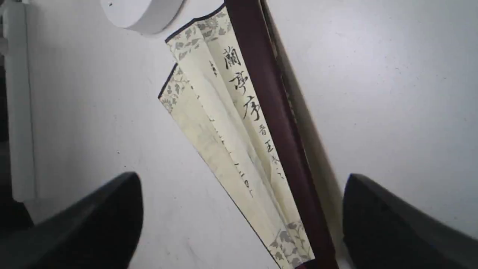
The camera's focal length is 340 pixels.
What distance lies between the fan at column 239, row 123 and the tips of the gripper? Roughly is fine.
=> Roughly 12 cm
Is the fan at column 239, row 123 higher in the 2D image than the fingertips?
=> Yes
